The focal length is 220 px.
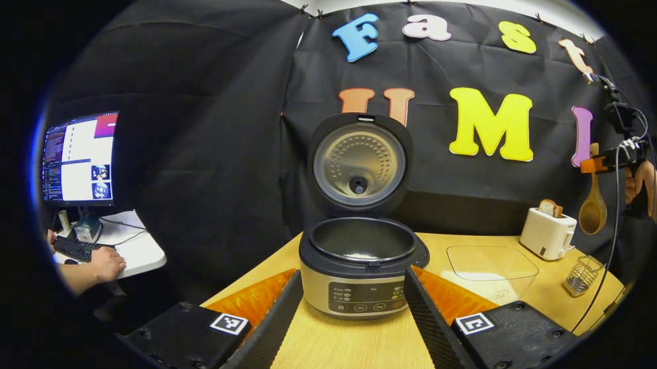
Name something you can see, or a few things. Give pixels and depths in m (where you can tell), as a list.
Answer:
- wooden spoon (593,209)
- small white toaster (547,234)
- rice cooker (359,265): 0.255 m
- wire chopstick holder (582,274)
- tabletop (346,367)

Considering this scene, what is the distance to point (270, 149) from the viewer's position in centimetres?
88.3

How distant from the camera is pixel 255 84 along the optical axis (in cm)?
79.6

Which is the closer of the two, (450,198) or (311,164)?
(311,164)

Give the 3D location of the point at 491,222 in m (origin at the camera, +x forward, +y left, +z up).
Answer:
(0.601, -0.604, -0.167)

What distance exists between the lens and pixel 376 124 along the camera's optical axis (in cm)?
36.8

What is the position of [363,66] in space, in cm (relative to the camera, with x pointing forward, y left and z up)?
(75.8, -13.2, 57.9)

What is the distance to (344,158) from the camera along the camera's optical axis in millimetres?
420

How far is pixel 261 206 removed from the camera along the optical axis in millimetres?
886

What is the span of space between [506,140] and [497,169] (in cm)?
12.7

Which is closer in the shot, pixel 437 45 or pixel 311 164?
pixel 311 164

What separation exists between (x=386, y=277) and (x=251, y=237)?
78.2 centimetres

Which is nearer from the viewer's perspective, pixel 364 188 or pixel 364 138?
pixel 364 138

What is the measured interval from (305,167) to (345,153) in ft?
1.631

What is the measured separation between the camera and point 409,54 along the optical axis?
653mm

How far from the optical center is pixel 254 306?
9.2cm

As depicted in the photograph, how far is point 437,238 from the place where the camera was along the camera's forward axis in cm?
64.4

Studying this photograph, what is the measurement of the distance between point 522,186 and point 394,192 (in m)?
0.541
